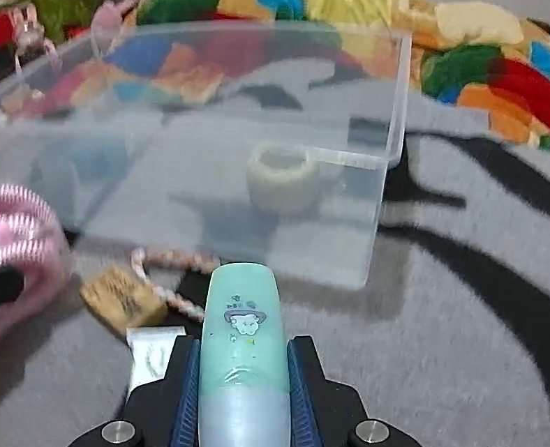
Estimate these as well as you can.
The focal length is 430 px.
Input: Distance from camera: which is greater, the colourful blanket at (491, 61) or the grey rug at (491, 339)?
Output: the colourful blanket
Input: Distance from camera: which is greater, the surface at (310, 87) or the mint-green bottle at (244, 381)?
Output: the surface at (310, 87)
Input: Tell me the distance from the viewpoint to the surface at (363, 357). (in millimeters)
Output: 164 mm
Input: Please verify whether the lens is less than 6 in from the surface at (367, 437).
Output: yes
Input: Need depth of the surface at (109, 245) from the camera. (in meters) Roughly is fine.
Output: 0.22 m
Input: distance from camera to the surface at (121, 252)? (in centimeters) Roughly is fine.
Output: 22 cm
